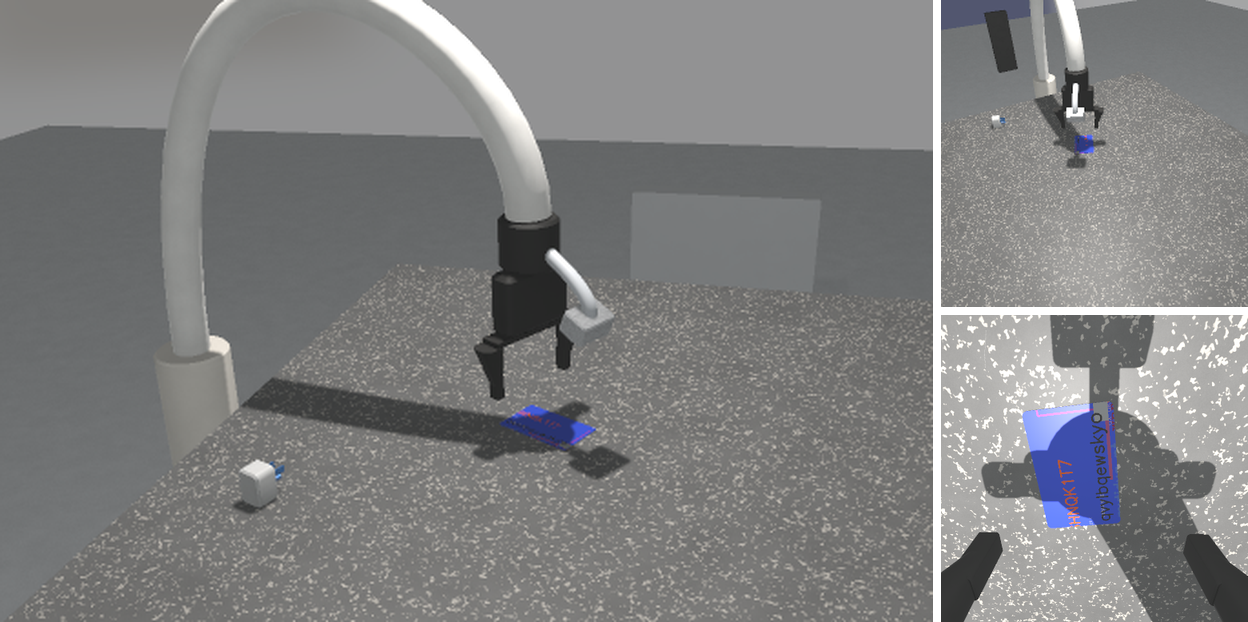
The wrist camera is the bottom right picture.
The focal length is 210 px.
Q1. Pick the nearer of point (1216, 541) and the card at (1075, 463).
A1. card at (1075, 463)

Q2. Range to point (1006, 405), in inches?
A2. 4.7

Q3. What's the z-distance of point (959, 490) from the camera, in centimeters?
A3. 14.1

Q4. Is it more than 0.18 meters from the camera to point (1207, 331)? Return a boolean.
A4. false

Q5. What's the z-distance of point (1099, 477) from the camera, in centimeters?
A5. 13.8

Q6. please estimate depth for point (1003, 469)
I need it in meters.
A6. 0.135

